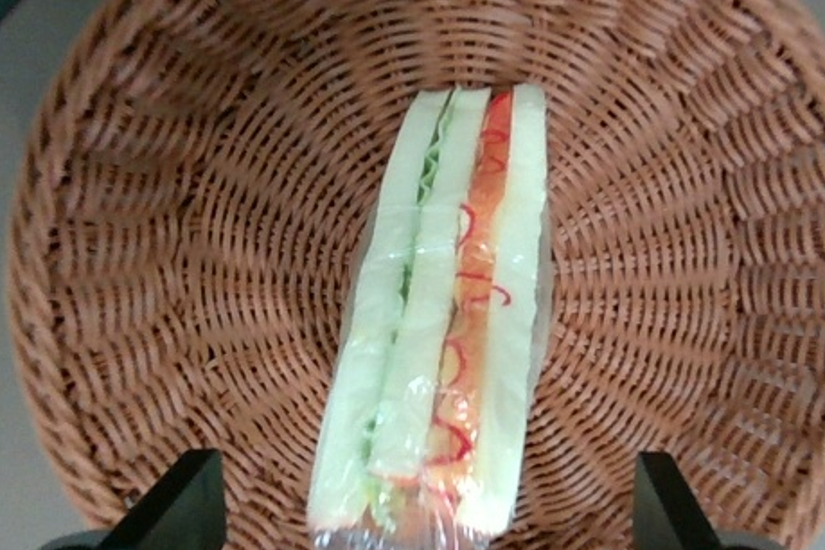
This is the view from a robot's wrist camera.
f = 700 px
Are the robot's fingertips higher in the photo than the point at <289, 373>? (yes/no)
No.

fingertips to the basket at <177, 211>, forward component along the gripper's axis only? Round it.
The axial distance from the jaws to the basket at <177, 211> is 11 centimeters.

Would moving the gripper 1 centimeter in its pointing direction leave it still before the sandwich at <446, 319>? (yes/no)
yes

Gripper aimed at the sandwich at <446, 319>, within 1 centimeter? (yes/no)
no

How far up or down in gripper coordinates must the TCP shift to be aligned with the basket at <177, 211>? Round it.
In the tool frame, the vertical correction needed to align with the basket at <177, 211> is 4 centimeters up.

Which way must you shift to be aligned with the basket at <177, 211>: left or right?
In this image, the basket at <177, 211> sits on the gripper's left.

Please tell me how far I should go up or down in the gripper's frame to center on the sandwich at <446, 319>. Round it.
For the arm to point straight at the sandwich at <446, 319>, its up/down shift in the tool frame is 3 centimeters up.

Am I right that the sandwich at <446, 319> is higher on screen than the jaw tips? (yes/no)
Yes.

